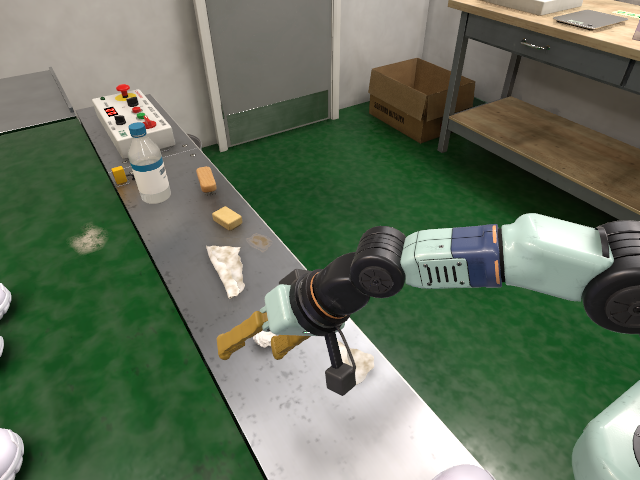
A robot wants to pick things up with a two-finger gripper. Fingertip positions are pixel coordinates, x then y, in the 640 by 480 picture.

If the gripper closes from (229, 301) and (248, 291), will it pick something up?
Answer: No

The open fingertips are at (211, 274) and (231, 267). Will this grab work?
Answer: Yes

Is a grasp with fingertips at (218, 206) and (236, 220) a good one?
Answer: No

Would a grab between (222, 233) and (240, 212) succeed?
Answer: Yes

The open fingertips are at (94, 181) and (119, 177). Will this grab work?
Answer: No

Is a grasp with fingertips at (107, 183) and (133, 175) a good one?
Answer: Yes

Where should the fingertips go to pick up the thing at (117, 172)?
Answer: [[110, 181], [130, 176]]

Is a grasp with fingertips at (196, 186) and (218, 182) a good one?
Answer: Yes

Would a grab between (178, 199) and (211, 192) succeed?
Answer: No

